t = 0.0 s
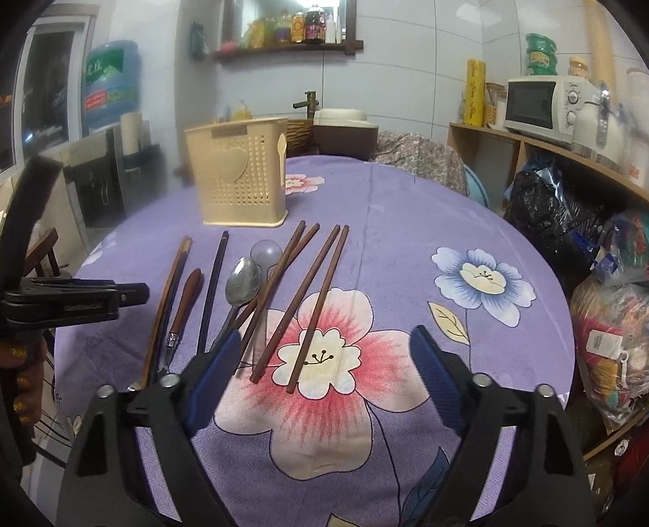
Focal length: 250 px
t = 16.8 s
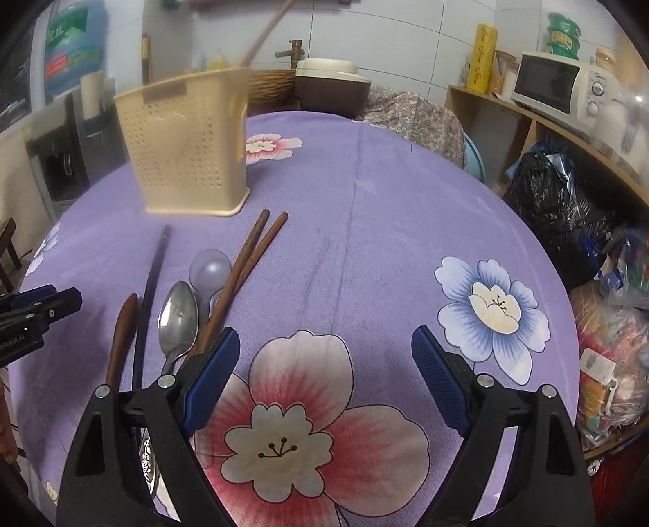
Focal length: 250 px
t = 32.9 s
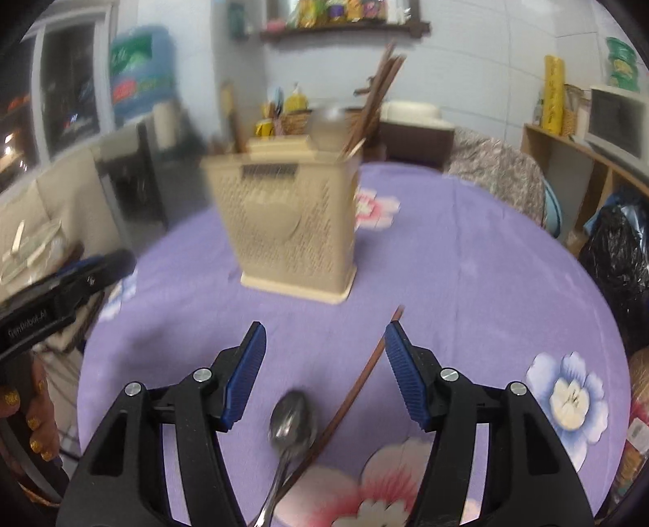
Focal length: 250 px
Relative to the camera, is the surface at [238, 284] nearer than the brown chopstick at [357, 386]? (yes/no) no
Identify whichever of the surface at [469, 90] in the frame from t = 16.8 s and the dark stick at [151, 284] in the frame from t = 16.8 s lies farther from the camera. surface at [469, 90] in the frame from t = 16.8 s
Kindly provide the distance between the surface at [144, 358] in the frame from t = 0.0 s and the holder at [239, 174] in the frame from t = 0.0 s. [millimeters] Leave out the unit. 253
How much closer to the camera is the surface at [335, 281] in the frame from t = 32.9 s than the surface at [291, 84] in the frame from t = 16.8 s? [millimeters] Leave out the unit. 451
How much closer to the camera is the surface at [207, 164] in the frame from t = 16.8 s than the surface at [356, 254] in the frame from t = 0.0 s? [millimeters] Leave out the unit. 84
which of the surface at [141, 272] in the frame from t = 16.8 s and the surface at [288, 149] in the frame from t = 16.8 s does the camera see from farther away surface at [288, 149] in the frame from t = 16.8 s
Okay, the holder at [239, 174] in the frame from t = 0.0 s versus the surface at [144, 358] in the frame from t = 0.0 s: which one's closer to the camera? surface at [144, 358] in the frame from t = 0.0 s
